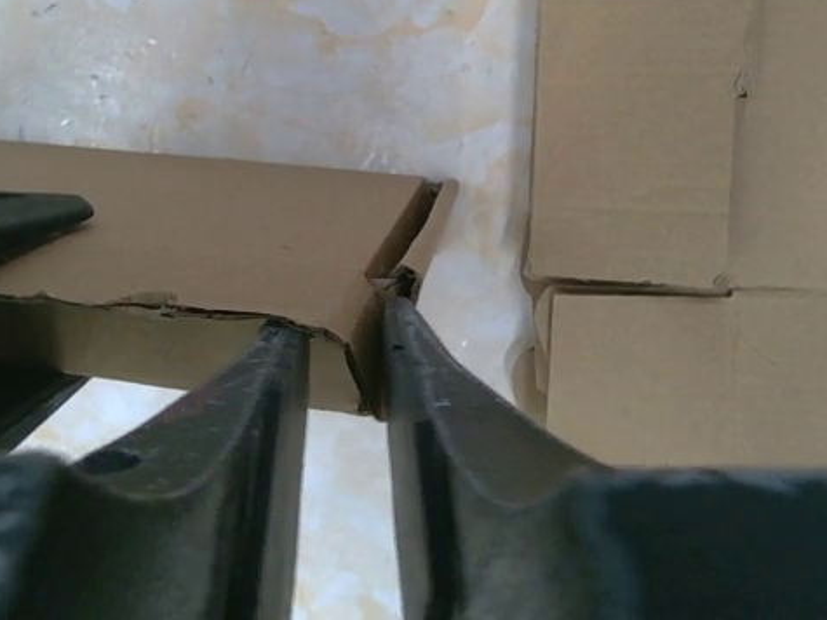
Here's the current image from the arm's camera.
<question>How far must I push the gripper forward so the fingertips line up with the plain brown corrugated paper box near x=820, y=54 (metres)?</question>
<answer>approx. 0.105 metres</answer>
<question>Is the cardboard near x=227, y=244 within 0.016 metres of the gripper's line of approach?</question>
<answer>nope</answer>
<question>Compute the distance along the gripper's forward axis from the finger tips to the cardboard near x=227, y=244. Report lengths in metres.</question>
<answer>approx. 0.021 metres</answer>
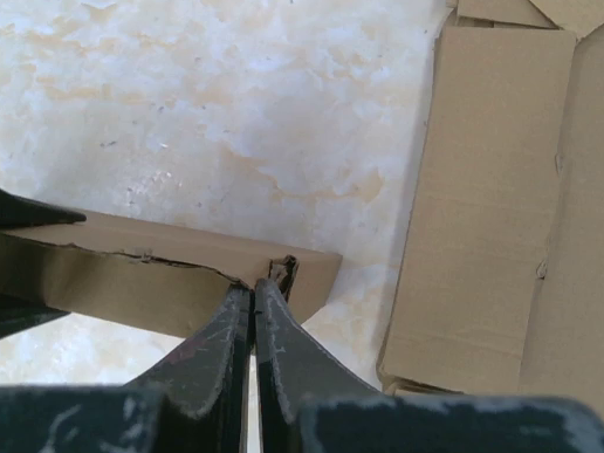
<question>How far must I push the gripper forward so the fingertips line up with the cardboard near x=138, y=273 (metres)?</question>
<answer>approx. 0.011 metres</answer>
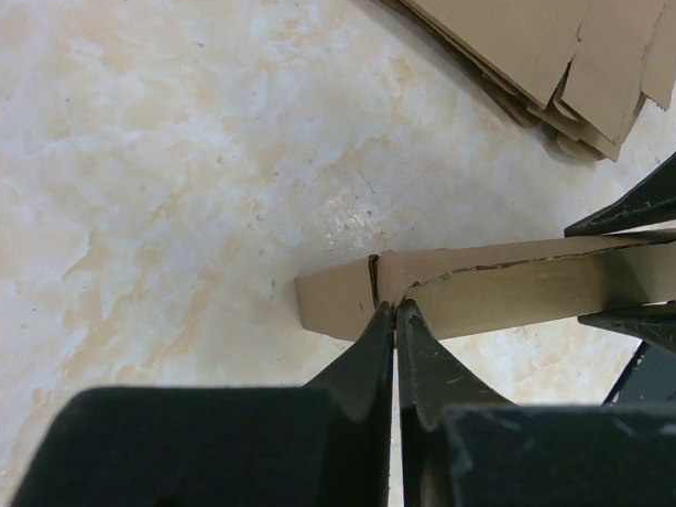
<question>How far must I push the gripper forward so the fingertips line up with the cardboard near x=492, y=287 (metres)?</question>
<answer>approx. 0.016 metres</answer>
